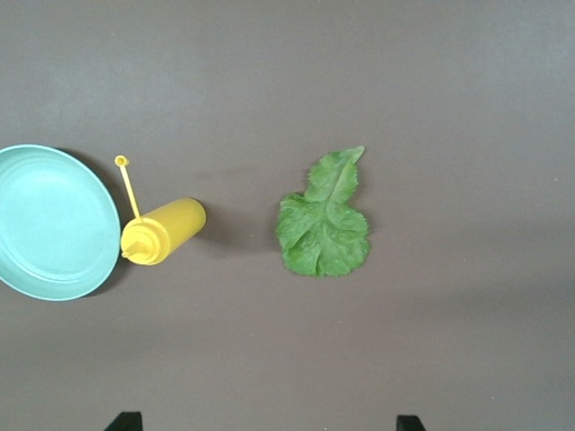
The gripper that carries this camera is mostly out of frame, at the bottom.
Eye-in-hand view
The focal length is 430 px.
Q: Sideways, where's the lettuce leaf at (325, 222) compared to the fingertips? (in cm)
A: Right: 4.3 cm.
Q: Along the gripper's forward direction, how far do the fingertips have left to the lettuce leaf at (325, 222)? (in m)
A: ~0.375 m.
